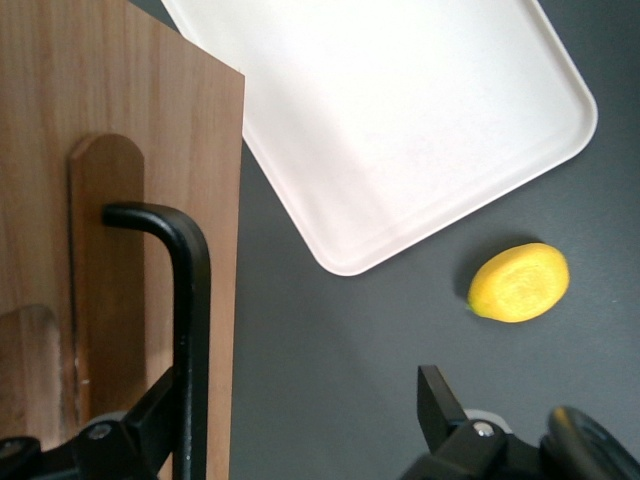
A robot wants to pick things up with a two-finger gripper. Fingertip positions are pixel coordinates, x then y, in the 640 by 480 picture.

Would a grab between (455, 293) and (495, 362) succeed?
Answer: No

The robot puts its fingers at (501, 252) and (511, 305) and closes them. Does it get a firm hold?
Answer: No

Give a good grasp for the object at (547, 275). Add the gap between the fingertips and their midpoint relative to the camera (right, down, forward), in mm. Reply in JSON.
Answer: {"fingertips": [[487, 237], [532, 323]], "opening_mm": 88, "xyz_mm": [165, 36, 341]}

